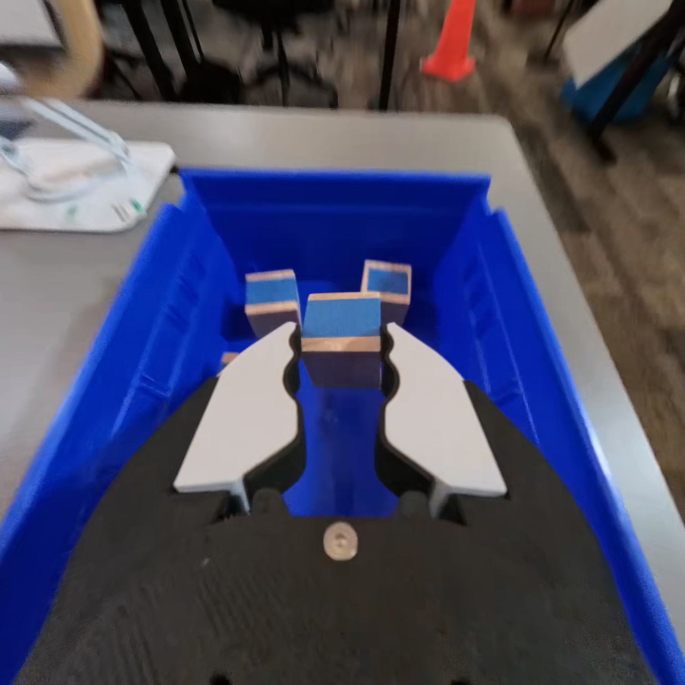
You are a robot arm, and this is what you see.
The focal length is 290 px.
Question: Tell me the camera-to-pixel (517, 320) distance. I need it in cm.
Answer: Maybe 15.6cm.

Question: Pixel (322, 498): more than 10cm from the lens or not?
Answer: yes

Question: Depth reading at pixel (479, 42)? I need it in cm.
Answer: I'd estimate 245.6cm.

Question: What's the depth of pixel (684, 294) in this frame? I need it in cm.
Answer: 115.8cm or so.

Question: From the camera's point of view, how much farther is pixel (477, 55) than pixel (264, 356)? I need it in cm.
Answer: 221.4cm.

